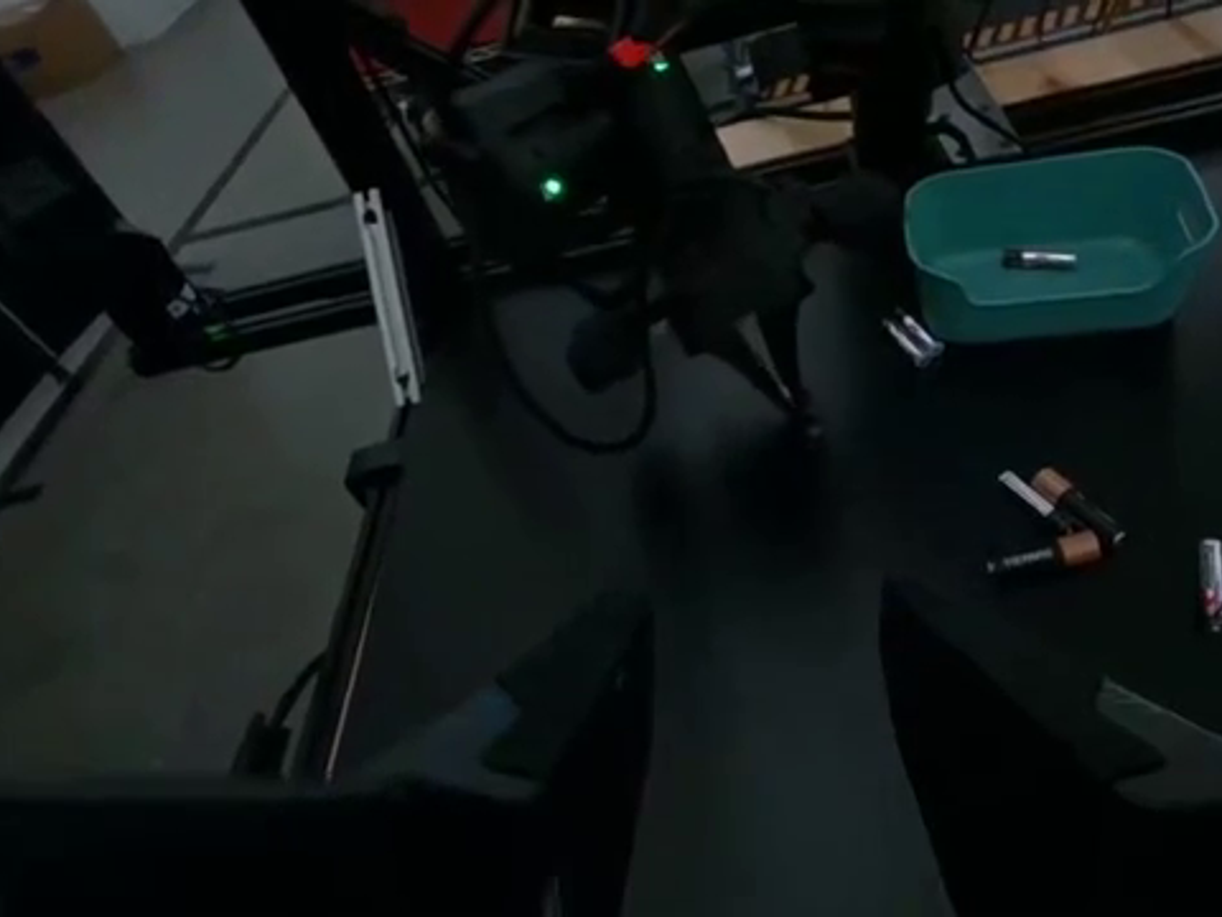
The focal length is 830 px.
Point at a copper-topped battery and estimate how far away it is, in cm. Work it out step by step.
Position in the image: (1050, 482)
Opposite edges: (1039, 475), (1122, 538)
Size in pixels = sqrt((1122 - 1039)^2 + (538 - 475)^2) = 104 px
Real size: about 4.7 cm
Distance from the camera = focal length * real size / size in pixels = 830 * 4.7 / 104 = 37.5 cm
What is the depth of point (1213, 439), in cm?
40.8
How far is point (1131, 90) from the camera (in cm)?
61.4
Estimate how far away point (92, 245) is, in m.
0.604
